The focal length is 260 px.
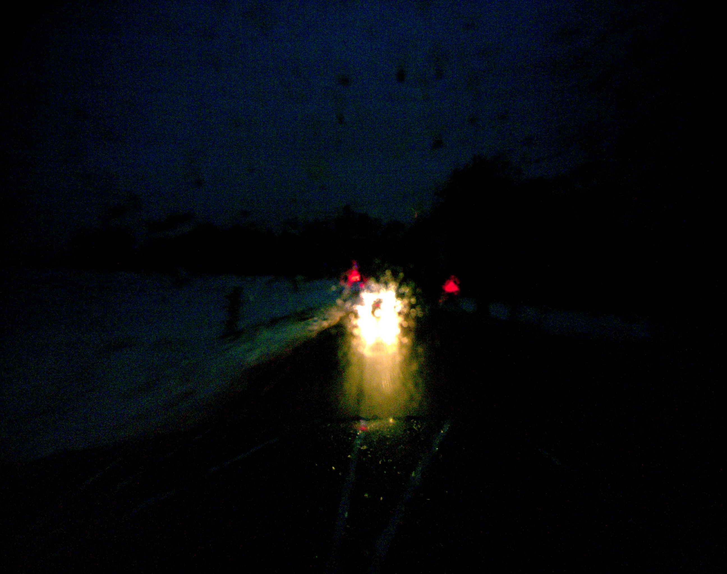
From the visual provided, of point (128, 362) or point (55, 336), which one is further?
point (55, 336)

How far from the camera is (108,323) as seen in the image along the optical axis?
892 centimetres

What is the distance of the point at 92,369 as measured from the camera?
4802 mm

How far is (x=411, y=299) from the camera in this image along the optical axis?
3885 centimetres

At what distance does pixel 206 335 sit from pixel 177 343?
3.39ft

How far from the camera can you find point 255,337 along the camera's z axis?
25.0ft

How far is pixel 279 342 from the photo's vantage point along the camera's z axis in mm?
7464

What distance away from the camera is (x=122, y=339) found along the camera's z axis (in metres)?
6.87

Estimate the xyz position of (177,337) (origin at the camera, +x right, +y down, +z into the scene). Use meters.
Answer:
(-5.54, 1.40, 7.56)

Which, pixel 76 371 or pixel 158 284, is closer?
pixel 76 371

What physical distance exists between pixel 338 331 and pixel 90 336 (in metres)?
7.14

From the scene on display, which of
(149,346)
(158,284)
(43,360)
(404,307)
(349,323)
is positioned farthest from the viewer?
(158,284)

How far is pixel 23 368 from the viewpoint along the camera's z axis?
14.8ft

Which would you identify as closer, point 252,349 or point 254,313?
point 252,349

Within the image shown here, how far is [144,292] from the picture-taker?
2064cm

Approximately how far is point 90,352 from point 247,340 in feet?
10.4

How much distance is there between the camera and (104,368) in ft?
15.8

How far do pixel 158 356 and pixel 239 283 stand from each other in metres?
34.5

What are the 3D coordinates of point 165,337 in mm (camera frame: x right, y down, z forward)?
(-5815, 1384, 7430)

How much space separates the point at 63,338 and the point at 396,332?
31.4 ft

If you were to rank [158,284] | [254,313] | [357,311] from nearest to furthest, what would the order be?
1. [254,313]
2. [357,311]
3. [158,284]

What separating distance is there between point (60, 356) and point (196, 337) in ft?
9.05

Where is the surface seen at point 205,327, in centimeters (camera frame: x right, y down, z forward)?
(-580, 137, 928)
